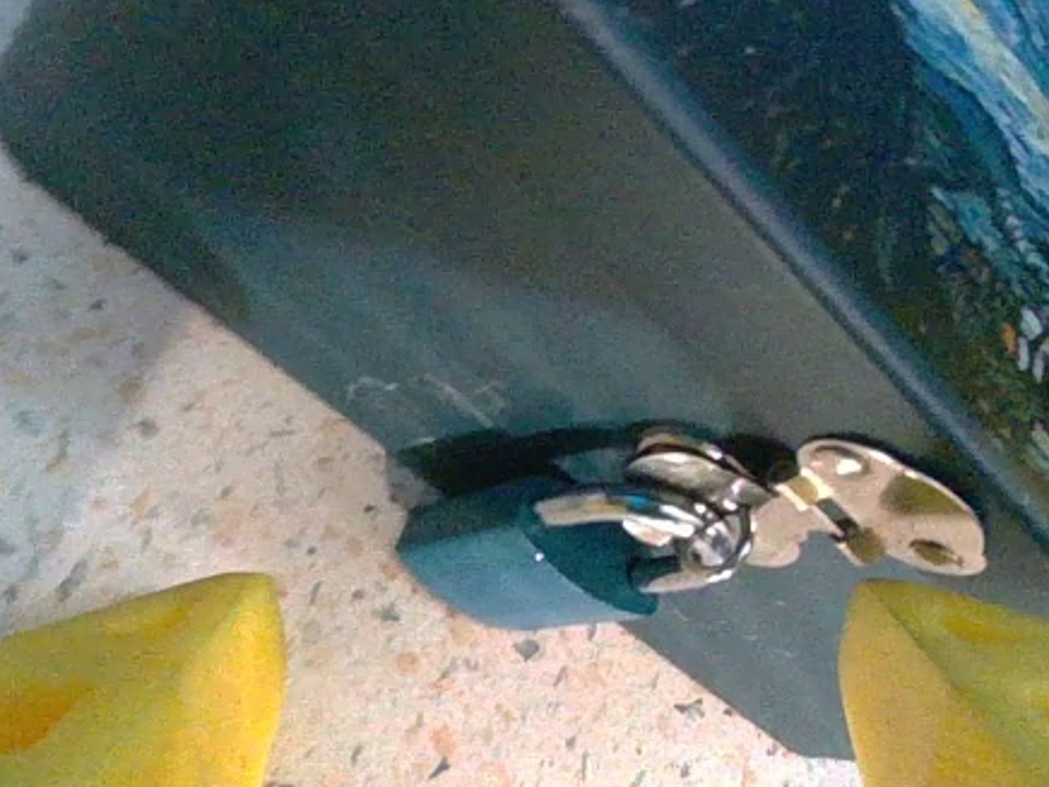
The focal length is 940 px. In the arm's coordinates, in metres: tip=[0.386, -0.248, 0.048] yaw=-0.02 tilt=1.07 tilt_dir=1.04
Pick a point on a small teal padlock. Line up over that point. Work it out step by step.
Small teal padlock: pixel (513, 545)
Going straight down, the gripper lands at: (376, 635)
Error right in the image ≈ 0.002 m
Error up in the image ≈ 0.009 m
Image right, in the arm's axes = (cos(yaw), sin(yaw)) = (cos(-0.02), sin(-0.02)) = (1.000, -0.020)
Image up, in the arm's axes = (-sin(yaw), cos(yaw)) = (0.020, 1.000)
Move = error right × image right + error up × image up = 0.002 × (1.000, -0.020) + 0.009 × (0.020, 1.000) = (0.002, 0.009) m
New position = tip + move = (0.386, -0.248) + (0.002, 0.009) = (0.388, -0.239) m
Distance to move = √(0.002² + 0.009²) = 0.009 m
Lined up before the move (within 0.02 m)? 0.009 < 0.02, so yes
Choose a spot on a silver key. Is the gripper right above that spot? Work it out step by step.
Silver key: pixel (874, 509)
Going straight down, the gripper lands at: (376, 635)
Error right in the image ≈ 0.013 m
Error up in the image ≈ 0.010 m
Image right, in the arm's axes = (cos(yaw), sin(yaw)) = (cos(-0.02), sin(-0.02)) = (1.000, -0.020)
Image up, in the arm's axes = (-sin(yaw), cos(yaw)) = (0.020, 1.000)
Move = error right × image right + error up × image up = 0.013 × (1.000, -0.020) + 0.010 × (0.020, 1.000) = (0.013, 0.010) m
New position = tip + move = (0.386, -0.248) + (0.013, 0.010) = (0.399, -0.238) m
Distance to move = √(0.013² + 0.010²) = 0.016 m
Lined up (within 0.02 m)? 0.016 < 0.02, so yes
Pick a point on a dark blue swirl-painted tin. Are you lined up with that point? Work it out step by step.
Dark blue swirl-painted tin: pixel (621, 68)
Going straight down, the gripper lands at: (376, 635)
Error right in the image ≈ -0.029 m (measured in the arm's xy plane; from this camera angle, the point appears right of the landing spot)
Error up in the image ≈ 0.033 m
Image right, in the arm's axes = (cos(yaw), sin(yaw)) = (cos(-0.02), sin(-0.02)) = (1.000, -0.020)
Image up, in the arm's axes = (-sin(yaw), cos(yaw)) = (0.020, 1.000)
Move = error right × image right + error up × image up = -0.029 × (1.000, -0.020) + 0.033 × (0.020, 1.000) = (-0.028, 0.034) m
New position = tip + move = (0.386, -0.248) + (-0.028, 0.034) = (0.358, -0.214) m
Distance to move = √((-0.028)² + 0.034²) = 0.044 m
Lined up (within 0.02 m)? 0.044 ≥ 0.02, so no
